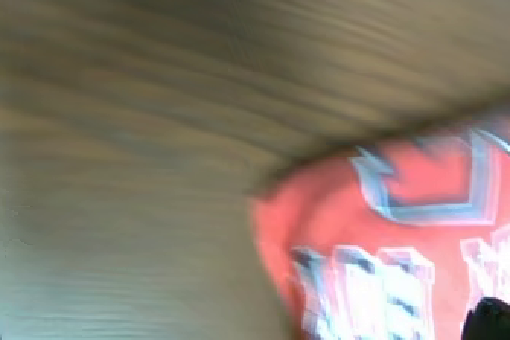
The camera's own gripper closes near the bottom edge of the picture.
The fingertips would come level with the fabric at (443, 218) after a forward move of 13.0 cm.
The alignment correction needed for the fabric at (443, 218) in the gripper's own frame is 10.4 cm to the right and 6.2 cm down.
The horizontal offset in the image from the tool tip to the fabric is 10.4 cm to the right.
